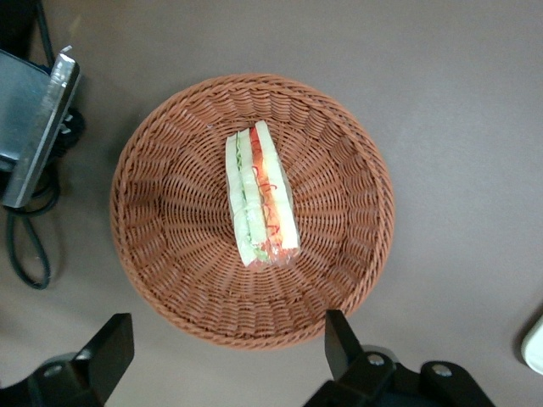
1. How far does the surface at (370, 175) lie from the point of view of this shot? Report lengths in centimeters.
around 32.6 centimeters
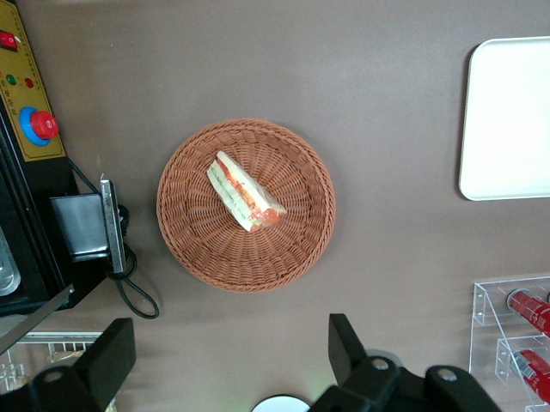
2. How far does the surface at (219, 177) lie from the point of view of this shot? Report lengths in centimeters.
around 52.9 centimeters
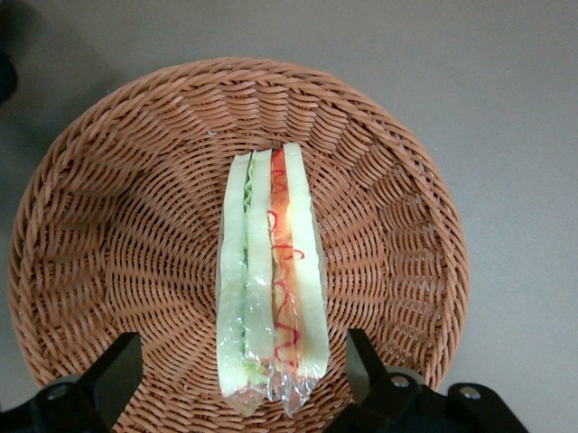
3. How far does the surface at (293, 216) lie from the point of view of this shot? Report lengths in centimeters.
around 19.3 centimeters
